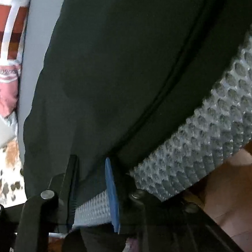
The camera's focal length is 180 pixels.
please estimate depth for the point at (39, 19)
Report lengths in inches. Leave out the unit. 10.7
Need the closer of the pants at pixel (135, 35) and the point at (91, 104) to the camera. pants at pixel (135, 35)
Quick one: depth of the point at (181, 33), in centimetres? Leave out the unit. 7.0
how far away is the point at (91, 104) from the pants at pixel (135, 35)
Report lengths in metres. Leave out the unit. 0.065
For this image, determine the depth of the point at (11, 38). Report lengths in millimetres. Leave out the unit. 373
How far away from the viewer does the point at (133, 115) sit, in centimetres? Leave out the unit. 10.3
